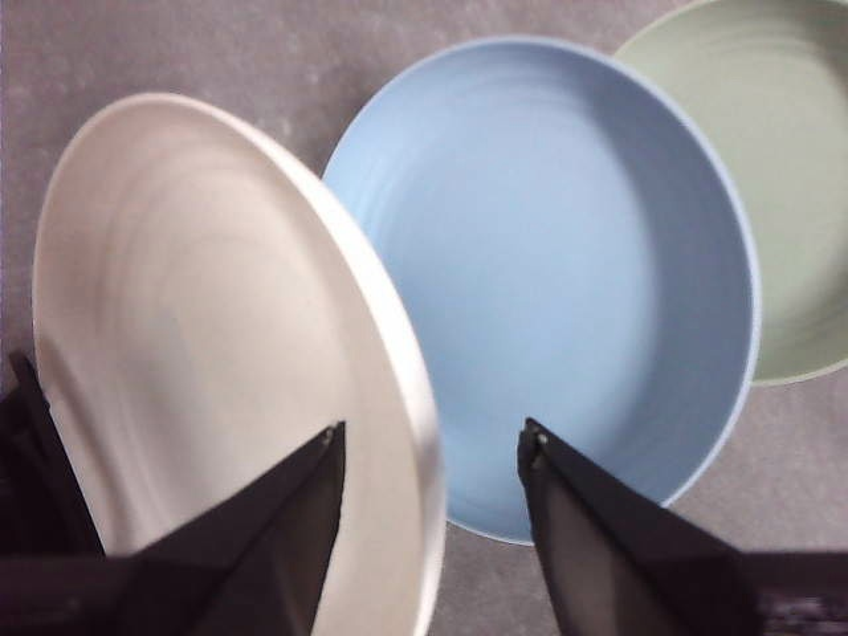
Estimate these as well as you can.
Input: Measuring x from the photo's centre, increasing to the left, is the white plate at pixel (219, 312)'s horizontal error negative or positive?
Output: positive
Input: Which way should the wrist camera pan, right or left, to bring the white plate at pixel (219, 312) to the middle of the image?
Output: left
